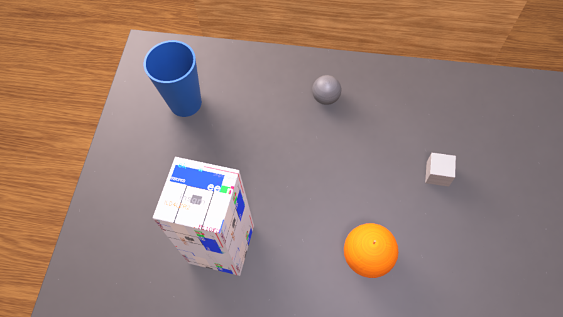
Input: In this image, which is closer: the cube @ x=440, y=169 or the box @ x=206, y=215?
Output: box
Input: Tell me if the ball @ x=327, y=90 is nearer to the camera than 16 inches. Return a boolean.
Output: false
Input: Please report the distance between the lens and the cup @ x=172, y=68. In inches, please. Number only.
Output: 31
Input: Need depth of the point at x=169, y=206 from the camera. In inches, please. Number only.
Output: 22
